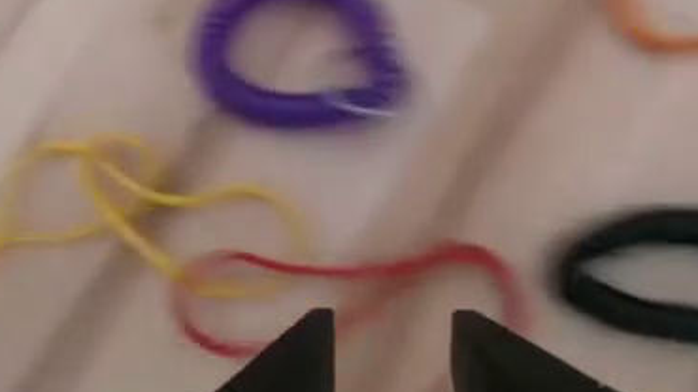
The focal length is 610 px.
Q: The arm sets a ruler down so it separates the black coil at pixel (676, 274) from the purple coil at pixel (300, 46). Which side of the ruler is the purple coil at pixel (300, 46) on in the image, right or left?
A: Left
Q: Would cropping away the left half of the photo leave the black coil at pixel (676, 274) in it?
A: Yes
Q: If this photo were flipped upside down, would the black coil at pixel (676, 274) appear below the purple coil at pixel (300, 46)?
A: No
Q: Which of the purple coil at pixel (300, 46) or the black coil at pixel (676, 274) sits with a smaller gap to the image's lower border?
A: The black coil
